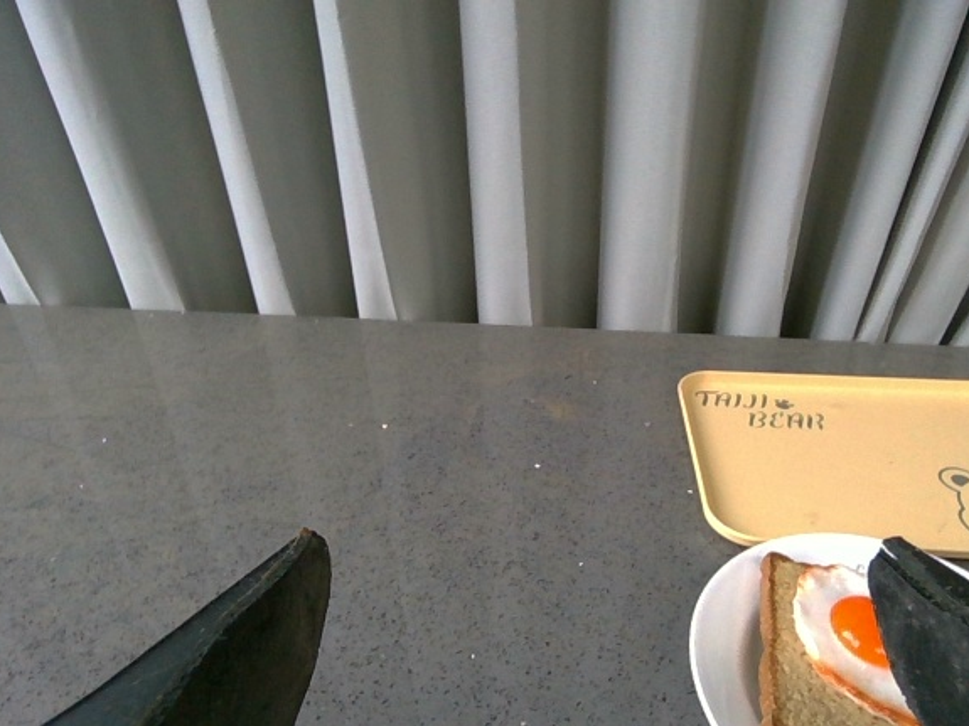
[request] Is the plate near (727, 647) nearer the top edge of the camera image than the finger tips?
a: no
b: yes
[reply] a: no
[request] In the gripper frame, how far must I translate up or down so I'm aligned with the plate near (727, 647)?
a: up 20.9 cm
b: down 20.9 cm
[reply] b: down 20.9 cm
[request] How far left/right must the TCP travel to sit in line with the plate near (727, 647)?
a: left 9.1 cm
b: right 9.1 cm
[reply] b: right 9.1 cm
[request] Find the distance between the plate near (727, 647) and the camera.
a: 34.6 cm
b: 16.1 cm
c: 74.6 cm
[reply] a: 34.6 cm
